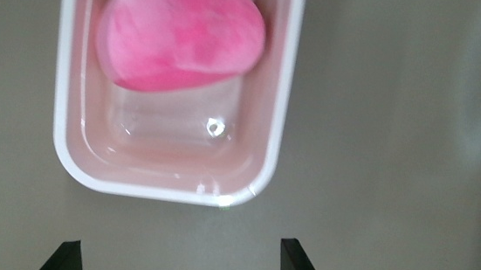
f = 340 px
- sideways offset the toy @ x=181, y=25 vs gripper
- left: 0.4 in
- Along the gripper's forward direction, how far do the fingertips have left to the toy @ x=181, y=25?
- about 7.6 in
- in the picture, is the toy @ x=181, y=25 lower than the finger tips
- no
